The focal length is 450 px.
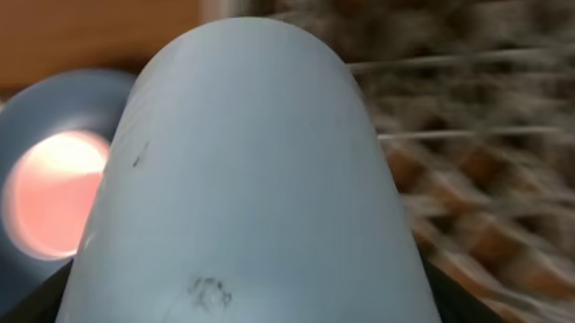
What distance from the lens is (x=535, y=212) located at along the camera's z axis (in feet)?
1.016

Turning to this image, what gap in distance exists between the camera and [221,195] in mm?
71

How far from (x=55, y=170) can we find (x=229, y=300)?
9.92 inches

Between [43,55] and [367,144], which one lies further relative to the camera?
[43,55]

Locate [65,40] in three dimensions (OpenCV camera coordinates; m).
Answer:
(-0.205, -0.111, 0.382)

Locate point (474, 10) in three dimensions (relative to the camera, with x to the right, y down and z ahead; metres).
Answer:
(0.135, -0.111, 0.335)

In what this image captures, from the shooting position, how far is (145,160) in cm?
8.0

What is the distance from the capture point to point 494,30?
0.330 metres

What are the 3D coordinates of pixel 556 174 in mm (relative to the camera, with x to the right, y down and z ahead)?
(173, 8, 311)

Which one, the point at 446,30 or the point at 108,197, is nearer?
the point at 108,197

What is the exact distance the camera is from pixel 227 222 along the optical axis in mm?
67

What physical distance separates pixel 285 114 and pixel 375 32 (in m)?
0.280

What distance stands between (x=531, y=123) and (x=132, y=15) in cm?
32.6

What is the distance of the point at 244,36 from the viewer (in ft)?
0.322

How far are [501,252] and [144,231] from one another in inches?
11.58

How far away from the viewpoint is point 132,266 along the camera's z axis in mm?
65

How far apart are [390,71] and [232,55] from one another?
0.259 m

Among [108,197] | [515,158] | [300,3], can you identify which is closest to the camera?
[108,197]

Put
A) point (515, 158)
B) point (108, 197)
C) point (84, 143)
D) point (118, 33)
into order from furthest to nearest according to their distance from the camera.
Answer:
point (118, 33)
point (515, 158)
point (84, 143)
point (108, 197)

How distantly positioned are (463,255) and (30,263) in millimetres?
323

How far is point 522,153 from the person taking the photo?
12.42 inches

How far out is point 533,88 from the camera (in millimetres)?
320

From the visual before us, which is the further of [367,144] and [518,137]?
[518,137]
